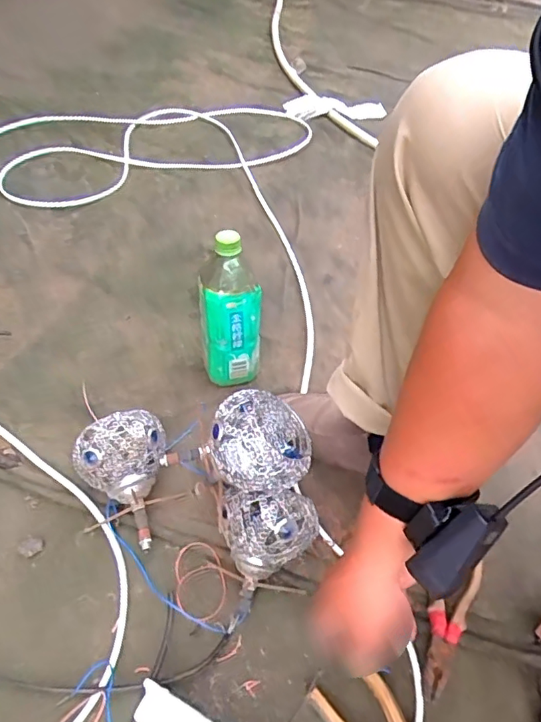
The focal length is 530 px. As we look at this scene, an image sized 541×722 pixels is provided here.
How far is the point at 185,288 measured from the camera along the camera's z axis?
0.905 meters

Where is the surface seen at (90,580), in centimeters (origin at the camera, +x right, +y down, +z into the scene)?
(-19.7, 24.0, 57.6)

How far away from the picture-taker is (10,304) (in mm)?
849

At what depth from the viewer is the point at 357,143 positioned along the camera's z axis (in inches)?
49.05

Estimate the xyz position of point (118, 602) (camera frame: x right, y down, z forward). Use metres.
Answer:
(-0.161, 0.256, 0.557)

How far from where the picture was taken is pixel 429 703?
1.641 feet

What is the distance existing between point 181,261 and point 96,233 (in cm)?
18.7

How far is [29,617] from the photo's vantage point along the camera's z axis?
0.551 metres

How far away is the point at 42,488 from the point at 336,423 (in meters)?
0.372

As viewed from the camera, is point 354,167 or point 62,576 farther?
point 354,167

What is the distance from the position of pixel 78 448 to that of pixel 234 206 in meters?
0.633

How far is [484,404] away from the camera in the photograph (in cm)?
31.6

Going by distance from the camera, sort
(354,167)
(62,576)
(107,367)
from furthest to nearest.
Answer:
(354,167), (107,367), (62,576)

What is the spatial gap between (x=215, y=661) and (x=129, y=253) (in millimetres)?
704

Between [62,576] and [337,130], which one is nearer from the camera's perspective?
[62,576]

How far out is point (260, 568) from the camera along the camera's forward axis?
540mm

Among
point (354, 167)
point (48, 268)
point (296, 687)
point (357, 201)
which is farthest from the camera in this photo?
point (354, 167)

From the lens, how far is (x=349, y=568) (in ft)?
1.398

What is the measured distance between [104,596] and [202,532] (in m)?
0.122

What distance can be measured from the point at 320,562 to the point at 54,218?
0.813m

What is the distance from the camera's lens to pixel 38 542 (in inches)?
23.62

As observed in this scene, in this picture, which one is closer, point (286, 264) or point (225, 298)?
point (225, 298)

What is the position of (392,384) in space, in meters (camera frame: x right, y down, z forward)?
(0.116, 0.022, 0.498)
